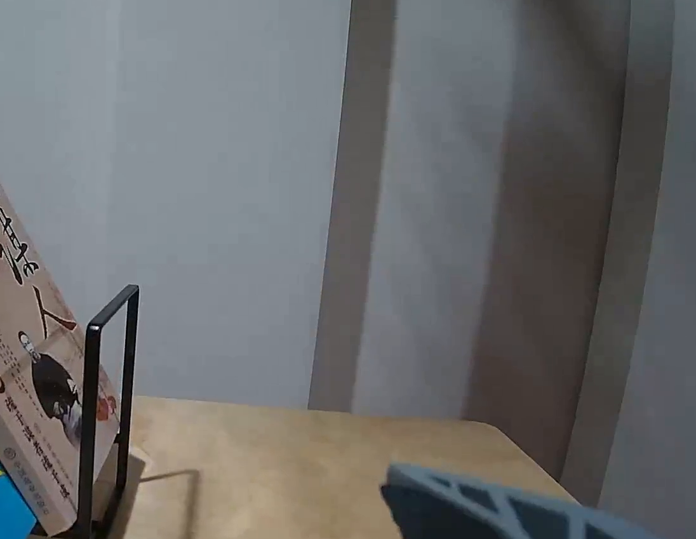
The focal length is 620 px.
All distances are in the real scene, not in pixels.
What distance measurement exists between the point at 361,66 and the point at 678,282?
3.058ft

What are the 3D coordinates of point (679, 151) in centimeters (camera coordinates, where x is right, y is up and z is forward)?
(79.7, 28.0, 157.4)

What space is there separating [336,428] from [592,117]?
143.9 centimetres

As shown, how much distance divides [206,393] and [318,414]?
895 mm

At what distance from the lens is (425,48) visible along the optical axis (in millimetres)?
1603

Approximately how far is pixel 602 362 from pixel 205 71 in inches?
49.06

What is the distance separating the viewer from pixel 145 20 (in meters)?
1.269

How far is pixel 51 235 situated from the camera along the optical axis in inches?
56.50

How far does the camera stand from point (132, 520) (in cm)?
35.1

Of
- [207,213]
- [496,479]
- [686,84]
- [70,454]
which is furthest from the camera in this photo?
[686,84]

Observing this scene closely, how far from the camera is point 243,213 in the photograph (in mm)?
1373

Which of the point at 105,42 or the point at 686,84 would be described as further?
the point at 686,84

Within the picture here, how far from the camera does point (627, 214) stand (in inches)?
66.56

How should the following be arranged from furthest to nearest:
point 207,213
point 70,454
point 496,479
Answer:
point 207,213 → point 496,479 → point 70,454

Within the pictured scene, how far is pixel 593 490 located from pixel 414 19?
4.217 feet

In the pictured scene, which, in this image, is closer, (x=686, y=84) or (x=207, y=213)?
(x=207, y=213)

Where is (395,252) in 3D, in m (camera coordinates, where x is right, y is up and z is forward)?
(0.130, 0.044, 1.653)

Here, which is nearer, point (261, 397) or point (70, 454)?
point (70, 454)

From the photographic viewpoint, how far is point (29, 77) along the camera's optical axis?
4.506ft

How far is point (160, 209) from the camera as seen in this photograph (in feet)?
4.373

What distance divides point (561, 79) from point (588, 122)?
134 millimetres

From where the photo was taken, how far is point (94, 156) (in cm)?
143.4

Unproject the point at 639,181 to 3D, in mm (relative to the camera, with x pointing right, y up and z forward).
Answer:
(726, 216, 1649)
